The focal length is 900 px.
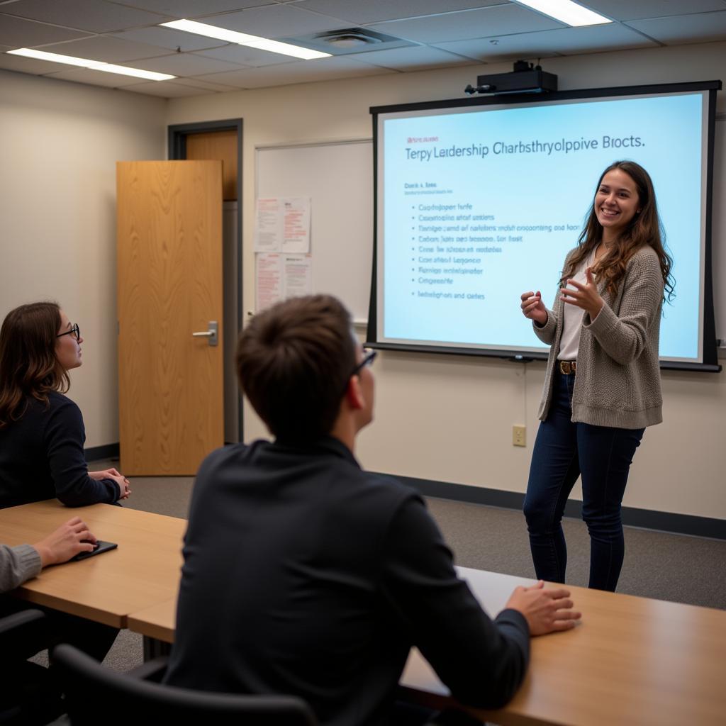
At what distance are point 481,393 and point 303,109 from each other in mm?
2191

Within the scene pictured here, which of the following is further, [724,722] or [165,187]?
[165,187]

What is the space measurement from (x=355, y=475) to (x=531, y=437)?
390 centimetres

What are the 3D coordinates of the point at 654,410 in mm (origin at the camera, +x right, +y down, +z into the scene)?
(938, 154, 2893)

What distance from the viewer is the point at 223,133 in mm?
6391

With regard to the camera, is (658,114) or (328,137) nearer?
(658,114)

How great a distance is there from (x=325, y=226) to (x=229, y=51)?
4.29 ft

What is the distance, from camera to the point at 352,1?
12.7 ft

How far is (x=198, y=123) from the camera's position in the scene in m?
6.38

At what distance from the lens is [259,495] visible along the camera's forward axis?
1.31 m

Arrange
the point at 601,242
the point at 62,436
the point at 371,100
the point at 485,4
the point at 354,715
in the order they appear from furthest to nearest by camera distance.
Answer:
the point at 371,100
the point at 485,4
the point at 601,242
the point at 62,436
the point at 354,715

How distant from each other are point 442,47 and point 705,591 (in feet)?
9.66

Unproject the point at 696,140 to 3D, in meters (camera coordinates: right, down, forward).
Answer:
(1.62, -1.09, 4.38)

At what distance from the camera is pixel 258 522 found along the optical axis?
4.19 ft

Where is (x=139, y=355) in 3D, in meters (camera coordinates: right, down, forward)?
(-1.52, -0.05, 6.12)

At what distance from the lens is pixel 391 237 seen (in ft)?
17.9

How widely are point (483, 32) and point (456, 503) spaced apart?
8.60ft

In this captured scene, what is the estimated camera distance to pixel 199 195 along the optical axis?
6.03 metres

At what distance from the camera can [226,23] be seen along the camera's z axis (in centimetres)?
430

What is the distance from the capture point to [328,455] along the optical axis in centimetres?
133

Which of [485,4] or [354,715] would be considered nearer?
[354,715]

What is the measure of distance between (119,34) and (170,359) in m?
2.28

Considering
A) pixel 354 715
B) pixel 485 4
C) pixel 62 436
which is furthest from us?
pixel 485 4
